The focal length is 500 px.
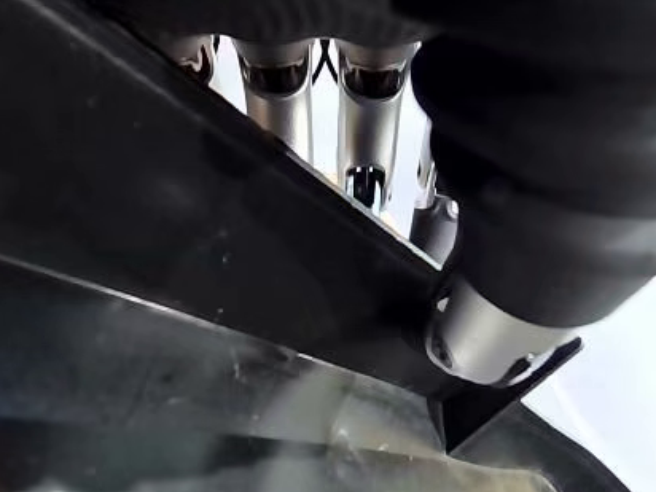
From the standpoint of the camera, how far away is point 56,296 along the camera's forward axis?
94 mm

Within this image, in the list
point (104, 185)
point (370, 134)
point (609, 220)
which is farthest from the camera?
point (370, 134)

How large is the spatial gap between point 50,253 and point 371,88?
0.286 ft

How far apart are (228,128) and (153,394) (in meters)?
0.052

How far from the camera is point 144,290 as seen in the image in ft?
0.347

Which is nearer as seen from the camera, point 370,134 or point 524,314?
point 524,314

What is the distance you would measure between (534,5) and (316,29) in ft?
0.122

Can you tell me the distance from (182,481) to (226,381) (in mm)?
27

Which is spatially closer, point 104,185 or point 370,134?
point 104,185

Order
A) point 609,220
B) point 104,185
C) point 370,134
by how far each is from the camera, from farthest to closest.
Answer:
point 370,134 → point 104,185 → point 609,220

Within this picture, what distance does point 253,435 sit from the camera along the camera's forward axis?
0.331ft

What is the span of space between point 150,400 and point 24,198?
1.68 inches

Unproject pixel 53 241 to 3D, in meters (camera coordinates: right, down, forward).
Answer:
(-0.052, -0.001, 0.094)

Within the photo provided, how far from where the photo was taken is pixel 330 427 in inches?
4.63

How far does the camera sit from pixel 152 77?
0.084 metres

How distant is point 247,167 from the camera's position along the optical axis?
0.097 metres

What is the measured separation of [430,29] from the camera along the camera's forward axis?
6.7 centimetres

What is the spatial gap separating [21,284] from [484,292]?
84mm

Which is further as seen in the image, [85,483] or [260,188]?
[260,188]

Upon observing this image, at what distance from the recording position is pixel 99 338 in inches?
3.65

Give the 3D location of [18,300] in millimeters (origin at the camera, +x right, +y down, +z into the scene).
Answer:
(-55, 10, 87)

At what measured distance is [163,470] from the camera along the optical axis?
81mm

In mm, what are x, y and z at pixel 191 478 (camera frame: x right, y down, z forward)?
(-24, 41, 83)
